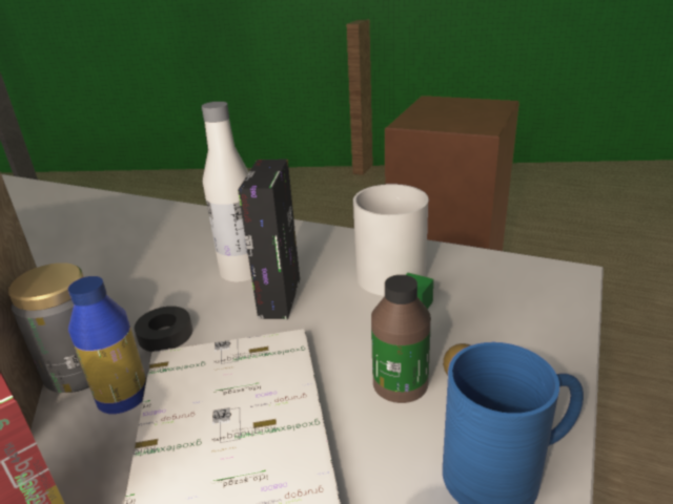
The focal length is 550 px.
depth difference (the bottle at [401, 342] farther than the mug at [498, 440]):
4.5 in
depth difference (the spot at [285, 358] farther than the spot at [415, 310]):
3.0 in
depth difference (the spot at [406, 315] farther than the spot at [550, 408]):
4.5 in
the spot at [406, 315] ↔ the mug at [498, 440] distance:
5.6 in
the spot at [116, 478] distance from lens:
18.8 in
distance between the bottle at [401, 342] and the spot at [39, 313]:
13.4 in
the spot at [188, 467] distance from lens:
18.1 in
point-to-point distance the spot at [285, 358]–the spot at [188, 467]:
5.9 in
